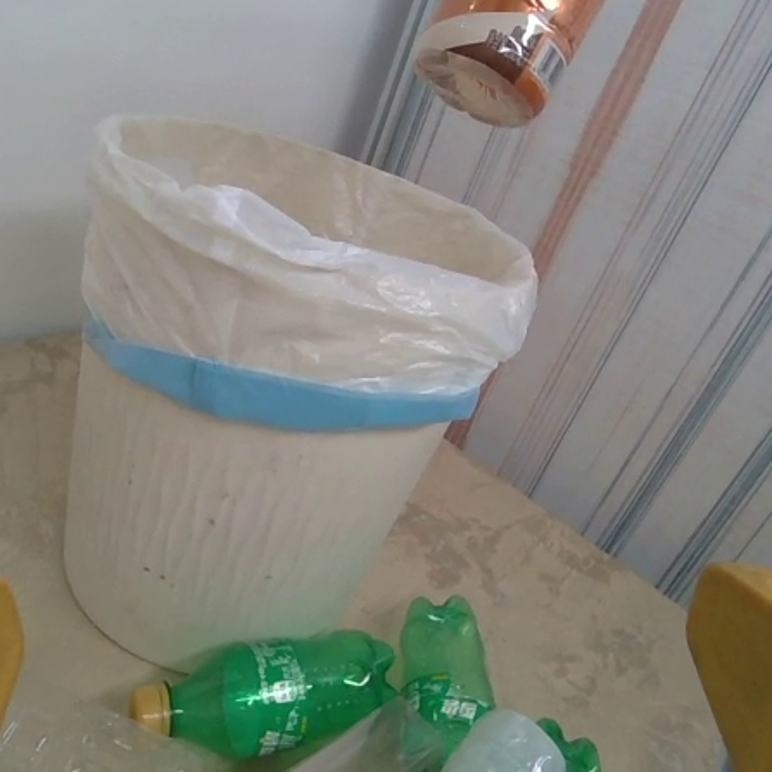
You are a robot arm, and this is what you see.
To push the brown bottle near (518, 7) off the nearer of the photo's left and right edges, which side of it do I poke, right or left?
left
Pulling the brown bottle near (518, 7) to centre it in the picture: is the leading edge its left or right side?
left
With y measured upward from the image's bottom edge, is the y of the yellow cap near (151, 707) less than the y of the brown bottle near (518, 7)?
yes
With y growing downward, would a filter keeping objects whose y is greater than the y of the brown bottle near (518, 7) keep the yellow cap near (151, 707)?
yes
